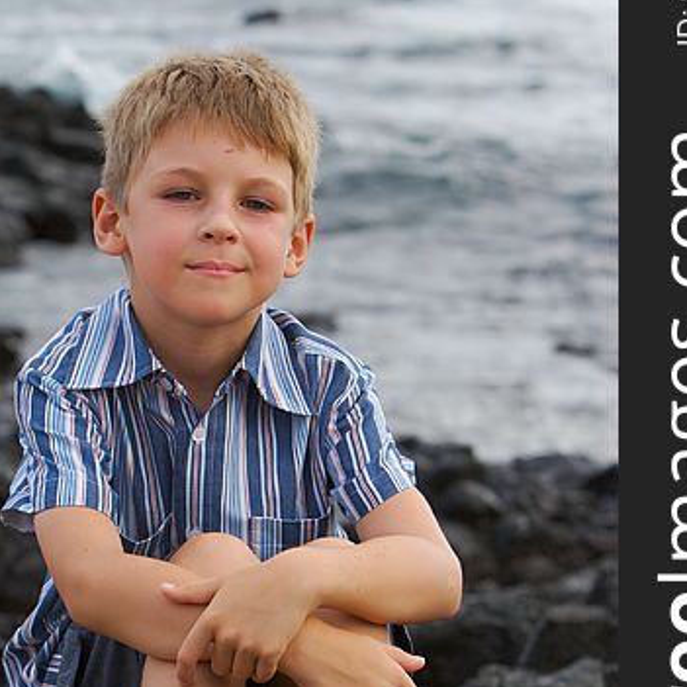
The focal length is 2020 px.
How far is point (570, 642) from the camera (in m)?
6.914
